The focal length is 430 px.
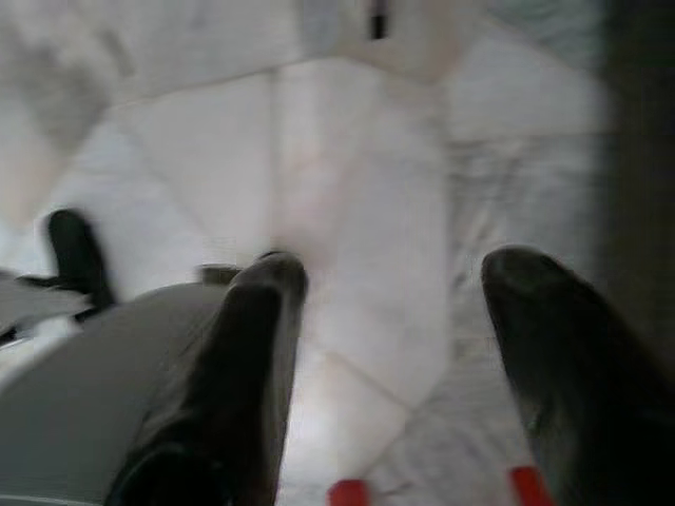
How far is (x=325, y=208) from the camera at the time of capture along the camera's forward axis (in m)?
0.61

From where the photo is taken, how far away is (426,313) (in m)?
0.63

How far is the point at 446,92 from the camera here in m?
0.59

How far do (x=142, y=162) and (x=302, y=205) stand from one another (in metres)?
0.23

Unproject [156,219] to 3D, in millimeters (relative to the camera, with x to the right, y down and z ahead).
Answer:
(-260, -41, 612)

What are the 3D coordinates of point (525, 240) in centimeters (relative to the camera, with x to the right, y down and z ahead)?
(27.4, -1.1, 62.1)

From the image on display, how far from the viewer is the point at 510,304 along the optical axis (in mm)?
83

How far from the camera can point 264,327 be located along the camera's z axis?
0.214 feet

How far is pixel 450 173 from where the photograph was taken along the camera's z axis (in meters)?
0.61

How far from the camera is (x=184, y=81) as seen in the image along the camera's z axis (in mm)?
587

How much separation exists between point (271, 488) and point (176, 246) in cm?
59.9

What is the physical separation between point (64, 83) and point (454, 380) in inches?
27.63

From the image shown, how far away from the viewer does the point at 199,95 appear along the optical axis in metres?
0.59

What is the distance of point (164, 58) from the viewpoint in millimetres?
584

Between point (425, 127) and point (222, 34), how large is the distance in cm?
30.7

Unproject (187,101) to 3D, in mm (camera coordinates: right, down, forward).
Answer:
(-209, -203, 591)

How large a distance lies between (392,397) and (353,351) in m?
0.10

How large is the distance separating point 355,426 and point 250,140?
454mm
